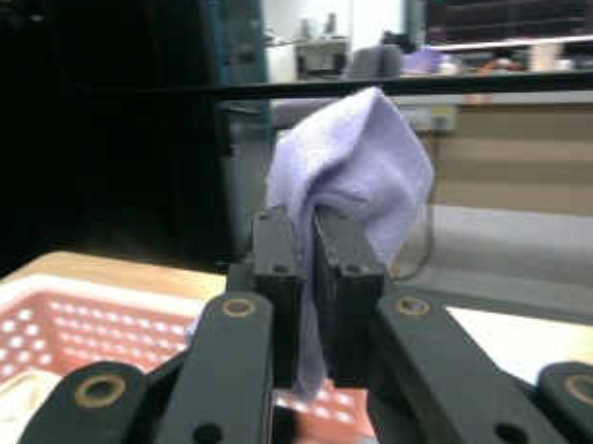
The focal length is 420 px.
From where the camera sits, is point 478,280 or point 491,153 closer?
point 491,153

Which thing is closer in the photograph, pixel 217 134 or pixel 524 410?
pixel 524 410

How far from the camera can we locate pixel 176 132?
141.5 centimetres

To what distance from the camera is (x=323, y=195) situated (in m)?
0.11

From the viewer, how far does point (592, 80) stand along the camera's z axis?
0.95 metres

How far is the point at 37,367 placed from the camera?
335mm

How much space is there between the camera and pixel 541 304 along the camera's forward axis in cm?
154.2

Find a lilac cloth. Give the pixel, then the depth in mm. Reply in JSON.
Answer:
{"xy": [352, 168], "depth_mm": 114}

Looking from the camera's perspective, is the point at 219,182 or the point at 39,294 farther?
the point at 219,182

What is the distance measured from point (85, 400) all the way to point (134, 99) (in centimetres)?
141.6

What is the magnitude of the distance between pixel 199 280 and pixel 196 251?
113.8 centimetres

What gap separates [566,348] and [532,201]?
1121mm

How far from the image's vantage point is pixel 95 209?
148.1cm

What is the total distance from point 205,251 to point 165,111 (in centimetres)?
55.4

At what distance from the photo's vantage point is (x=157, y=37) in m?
1.29

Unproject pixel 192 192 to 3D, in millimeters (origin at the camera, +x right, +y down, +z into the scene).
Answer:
(-383, -110, 1515)

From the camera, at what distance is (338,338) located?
0.264 ft

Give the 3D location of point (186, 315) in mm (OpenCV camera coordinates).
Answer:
(-78, 66, 293)
